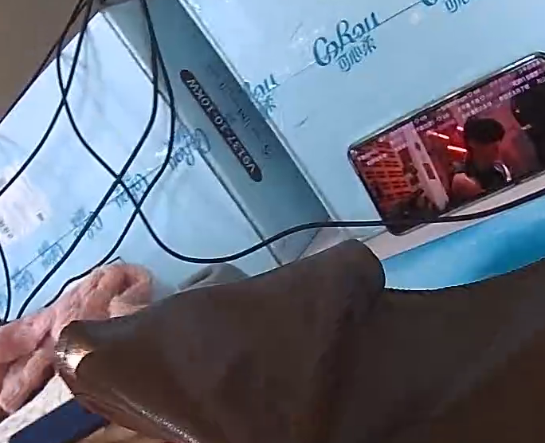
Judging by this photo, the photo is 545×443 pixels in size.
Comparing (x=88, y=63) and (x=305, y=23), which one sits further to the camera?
(x=88, y=63)

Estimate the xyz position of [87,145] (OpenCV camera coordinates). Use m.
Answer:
(-0.162, -0.071, 0.508)

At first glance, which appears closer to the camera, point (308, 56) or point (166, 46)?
point (308, 56)

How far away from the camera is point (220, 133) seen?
0.504m

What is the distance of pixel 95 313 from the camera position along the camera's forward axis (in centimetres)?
38.8

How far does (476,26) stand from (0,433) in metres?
0.407

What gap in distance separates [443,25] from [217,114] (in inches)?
8.37

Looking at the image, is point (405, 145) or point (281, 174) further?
point (281, 174)

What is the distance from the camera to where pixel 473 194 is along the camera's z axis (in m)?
0.393

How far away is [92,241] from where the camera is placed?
0.596 metres

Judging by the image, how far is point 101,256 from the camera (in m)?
0.595

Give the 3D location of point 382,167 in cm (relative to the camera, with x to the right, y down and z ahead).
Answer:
(7.8, -3.9, 41.9)

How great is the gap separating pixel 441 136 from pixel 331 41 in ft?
0.325

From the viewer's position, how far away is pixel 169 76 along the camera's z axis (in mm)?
480

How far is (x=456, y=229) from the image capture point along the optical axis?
0.387m

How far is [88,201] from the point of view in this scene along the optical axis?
22.51 inches

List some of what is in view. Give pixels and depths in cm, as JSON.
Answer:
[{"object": "phone", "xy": [470, 140], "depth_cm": 38.5}]

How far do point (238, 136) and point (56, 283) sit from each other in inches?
11.84
